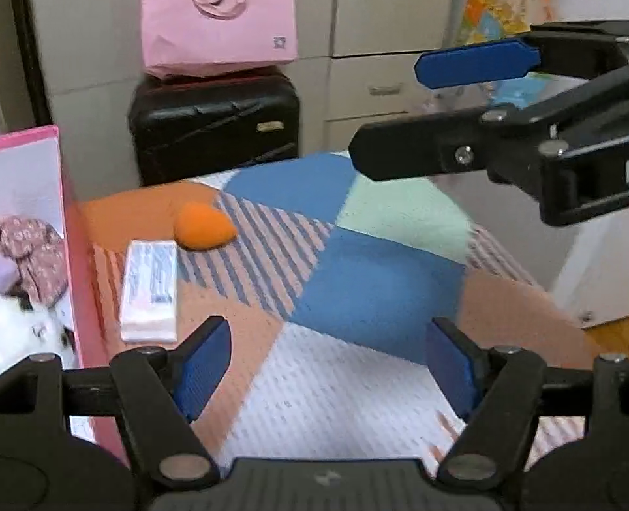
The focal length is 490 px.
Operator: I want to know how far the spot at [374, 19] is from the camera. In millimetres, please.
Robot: 1109 millimetres
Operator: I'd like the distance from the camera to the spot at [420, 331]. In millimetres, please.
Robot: 356 millimetres
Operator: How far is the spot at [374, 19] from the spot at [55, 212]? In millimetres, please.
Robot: 987 millimetres
